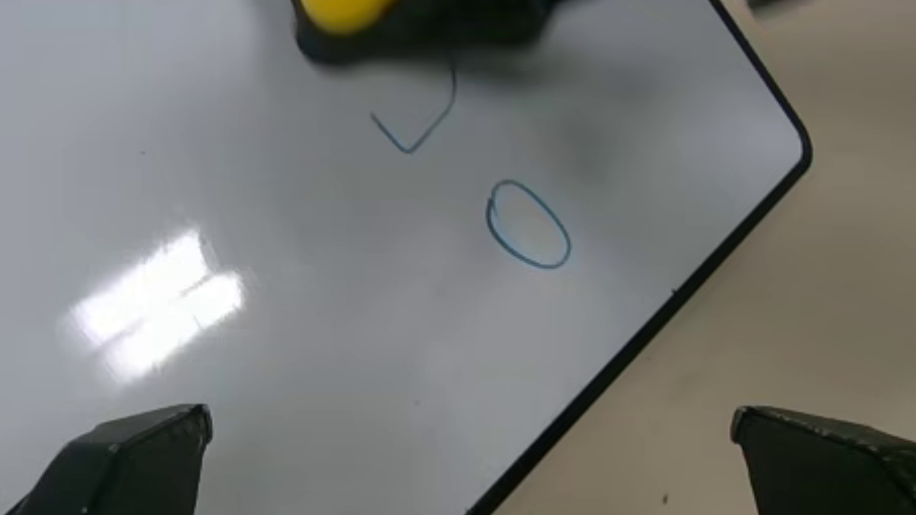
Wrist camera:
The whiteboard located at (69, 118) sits 16.2 cm from the camera.
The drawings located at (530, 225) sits 21.4 cm from the camera.
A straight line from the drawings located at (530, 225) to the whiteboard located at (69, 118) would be 11.4 cm long.
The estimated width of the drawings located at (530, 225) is 2.7 cm.
